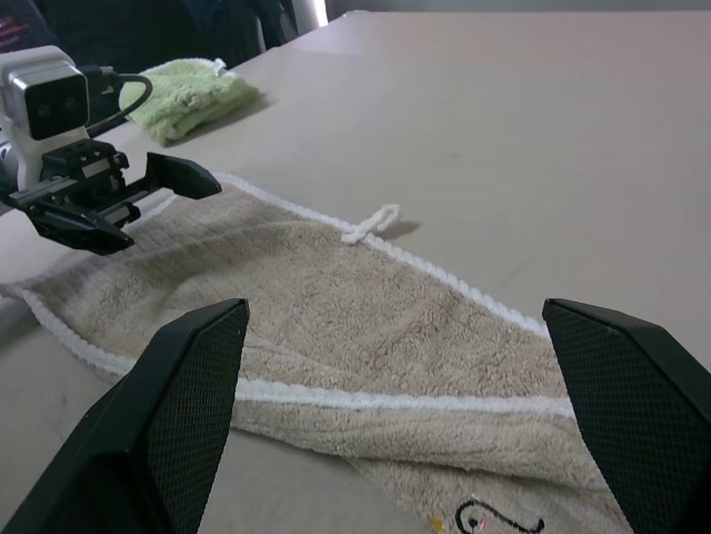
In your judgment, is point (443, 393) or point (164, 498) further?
point (443, 393)

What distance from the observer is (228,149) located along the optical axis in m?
0.479

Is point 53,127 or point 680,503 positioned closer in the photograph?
point 680,503

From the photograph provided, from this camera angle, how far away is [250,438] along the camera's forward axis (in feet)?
0.687

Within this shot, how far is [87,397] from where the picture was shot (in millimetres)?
254

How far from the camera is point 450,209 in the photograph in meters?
0.306

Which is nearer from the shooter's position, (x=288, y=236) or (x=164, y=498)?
(x=164, y=498)

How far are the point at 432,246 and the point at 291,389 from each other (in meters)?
0.126

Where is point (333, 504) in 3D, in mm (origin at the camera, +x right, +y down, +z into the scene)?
(-6, 98, 181)

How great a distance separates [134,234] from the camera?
375mm

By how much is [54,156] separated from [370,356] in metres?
0.248

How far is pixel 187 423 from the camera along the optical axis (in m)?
0.068

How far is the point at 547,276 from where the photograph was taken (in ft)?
0.800

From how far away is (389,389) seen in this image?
207 mm

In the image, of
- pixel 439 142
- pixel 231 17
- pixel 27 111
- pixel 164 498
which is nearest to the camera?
pixel 164 498

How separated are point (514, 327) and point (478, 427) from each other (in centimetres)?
6.0

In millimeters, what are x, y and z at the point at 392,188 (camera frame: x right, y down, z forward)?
(34, -62, 341)

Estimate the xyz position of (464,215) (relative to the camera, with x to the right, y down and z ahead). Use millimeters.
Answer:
(79, -36, 298)

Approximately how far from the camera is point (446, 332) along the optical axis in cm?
22.5

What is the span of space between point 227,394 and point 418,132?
1.185 ft

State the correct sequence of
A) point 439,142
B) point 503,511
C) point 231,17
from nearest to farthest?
point 503,511, point 439,142, point 231,17

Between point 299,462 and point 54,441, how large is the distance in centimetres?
14.5

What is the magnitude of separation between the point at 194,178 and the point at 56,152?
92 millimetres
